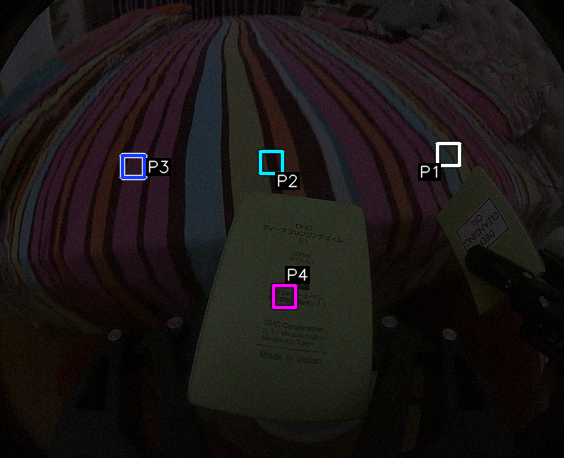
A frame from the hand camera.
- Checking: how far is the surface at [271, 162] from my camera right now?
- Approximately 6.7 inches.
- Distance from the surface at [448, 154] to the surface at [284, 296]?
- 11.1 inches
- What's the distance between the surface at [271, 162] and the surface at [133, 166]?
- 5.1 inches or so.
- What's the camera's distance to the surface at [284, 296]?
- About 2.7 inches from the camera.
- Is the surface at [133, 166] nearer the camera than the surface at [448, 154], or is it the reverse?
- I'd say the surface at [133, 166].
